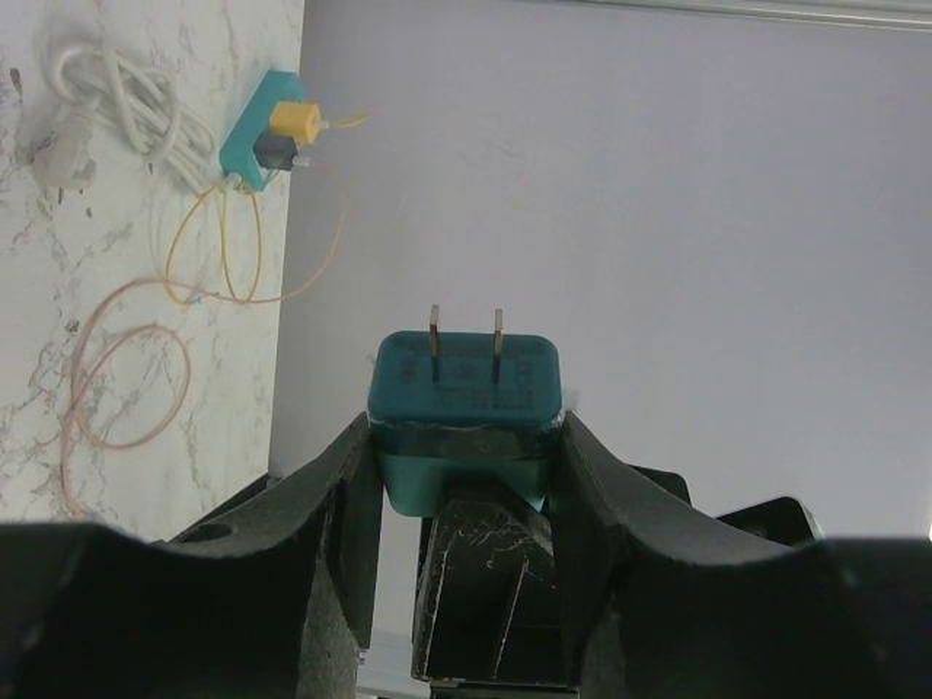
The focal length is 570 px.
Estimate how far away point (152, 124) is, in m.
0.41
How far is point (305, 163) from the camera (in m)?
0.60
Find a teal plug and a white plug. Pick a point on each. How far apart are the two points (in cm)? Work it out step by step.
Teal plug: pixel (463, 404), depth ≈ 11.9 cm
White plug: pixel (63, 166), depth ≈ 35.5 cm
Gap in the image plane ≈ 28.6 cm
Depth gap = 35.5 - 11.9 = 23.6 cm
Distance = sqrt(gap in the image plane^2 + depth gap^2) = sqrt(28.6^2 + 23.6^2) = 37.1 cm
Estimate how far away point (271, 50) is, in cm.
65.1
